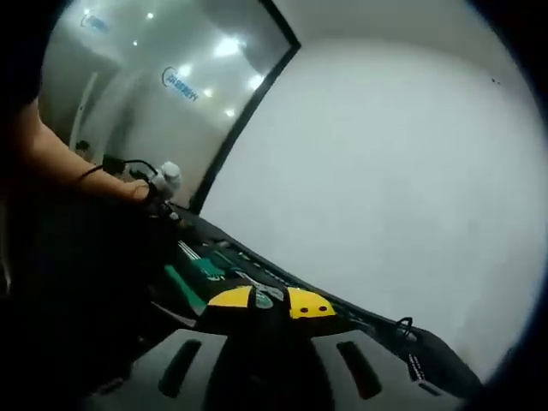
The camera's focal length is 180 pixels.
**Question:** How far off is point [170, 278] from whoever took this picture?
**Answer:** Its depth is about 161 millimeters.

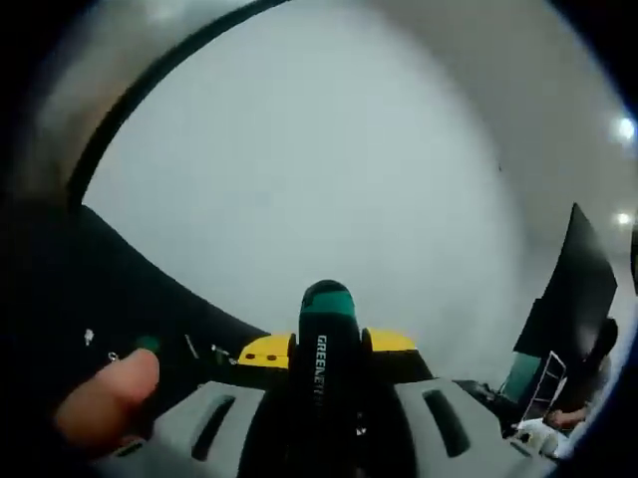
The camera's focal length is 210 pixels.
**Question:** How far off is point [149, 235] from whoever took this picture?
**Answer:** Its depth is about 422 millimeters.

